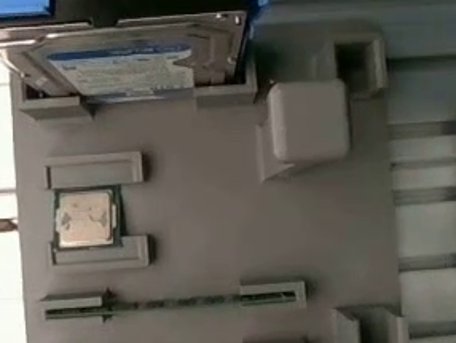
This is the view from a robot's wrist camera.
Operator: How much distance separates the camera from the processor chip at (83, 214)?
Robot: 0.356 meters.
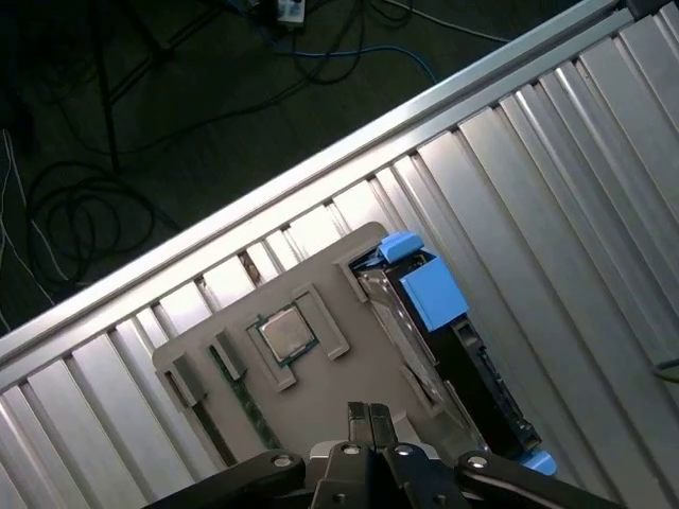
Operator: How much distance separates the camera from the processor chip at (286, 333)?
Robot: 0.315 meters.
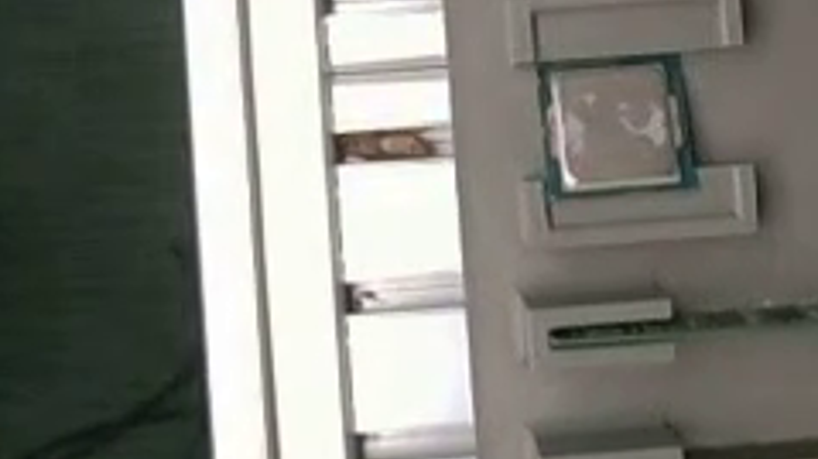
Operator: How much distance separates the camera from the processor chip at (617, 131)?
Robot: 0.345 meters.
